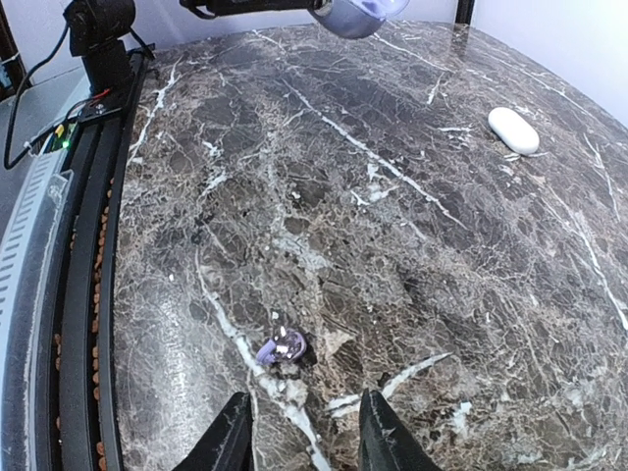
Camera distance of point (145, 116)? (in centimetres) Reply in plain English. From where the picture was taken, point (145, 116) is about 33.5 centimetres away.
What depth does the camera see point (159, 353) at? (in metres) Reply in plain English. Point (159, 353) lies at roughly 0.166 metres from the camera.
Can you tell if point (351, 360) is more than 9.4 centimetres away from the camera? yes
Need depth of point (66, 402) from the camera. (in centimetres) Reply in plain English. Point (66, 402) sits 14.3 centimetres from the camera.
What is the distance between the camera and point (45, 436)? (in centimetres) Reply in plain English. From the lens, point (45, 436) is about 12.7 centimetres away.
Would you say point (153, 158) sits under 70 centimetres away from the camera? yes
